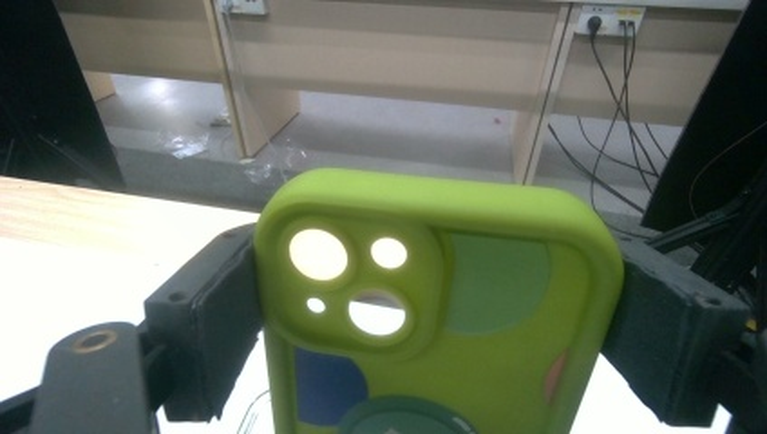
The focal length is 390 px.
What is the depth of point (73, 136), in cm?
120.1
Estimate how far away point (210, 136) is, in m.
1.870
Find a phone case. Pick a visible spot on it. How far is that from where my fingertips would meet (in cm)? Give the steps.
Where the fingertips would meet: pixel (414, 240), depth ≈ 11.2 cm
Phone case: pixel (440, 283), depth ≈ 8.1 cm
Forward = object depth - fingertip depth = 8.1 - 11.2 = -3.1 cm
Right of the fingertips ≈ 0.3 cm
Down from the fingertips ≈ 0.7 cm
Straight-line distance = √(forward² + right² + down²) = √((-3.1)² + 0.3² + 0.7²) = 3.2 cm
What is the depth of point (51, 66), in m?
1.074
